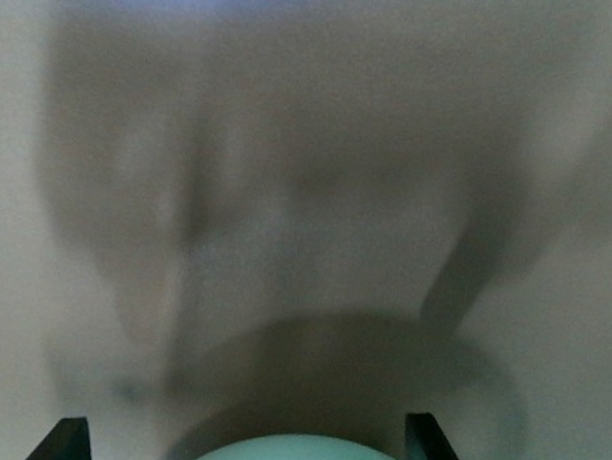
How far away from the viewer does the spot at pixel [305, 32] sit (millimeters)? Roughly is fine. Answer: Roughly 119mm
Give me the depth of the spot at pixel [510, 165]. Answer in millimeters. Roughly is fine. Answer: Roughly 136mm
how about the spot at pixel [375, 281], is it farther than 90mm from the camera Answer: Yes
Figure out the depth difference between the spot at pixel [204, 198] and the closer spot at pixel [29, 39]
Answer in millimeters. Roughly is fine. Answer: Roughly 21mm
